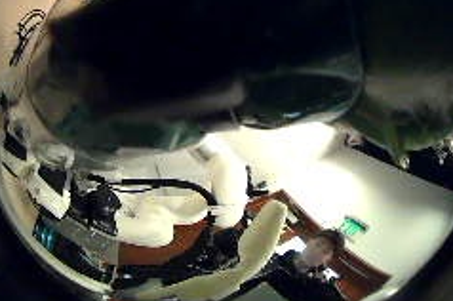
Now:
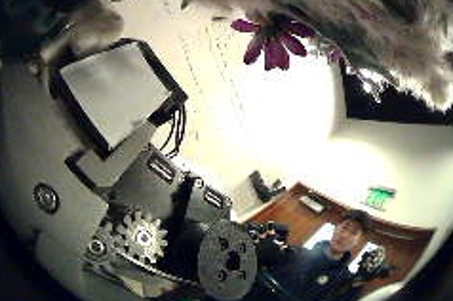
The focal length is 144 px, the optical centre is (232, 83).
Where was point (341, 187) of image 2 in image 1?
[319, 207]
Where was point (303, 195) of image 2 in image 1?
[282, 203]
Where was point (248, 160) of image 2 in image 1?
[243, 154]
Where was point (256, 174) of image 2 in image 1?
[247, 169]
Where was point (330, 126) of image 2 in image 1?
[323, 149]
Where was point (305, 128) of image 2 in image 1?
[304, 141]
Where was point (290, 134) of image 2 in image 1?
[289, 142]
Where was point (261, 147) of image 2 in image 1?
[259, 146]
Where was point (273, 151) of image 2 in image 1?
[268, 153]
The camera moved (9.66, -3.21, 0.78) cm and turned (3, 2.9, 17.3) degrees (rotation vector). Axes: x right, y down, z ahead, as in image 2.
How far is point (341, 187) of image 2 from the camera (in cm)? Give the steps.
Match in image 1: (319, 207)
Lens distortion: too large to triangulate
Estimated depth ≈ 99.3 cm
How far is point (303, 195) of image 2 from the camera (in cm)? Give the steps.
Match in image 1: (282, 203)
Lens distortion: too large to triangulate
Estimated depth ≈ 113.8 cm
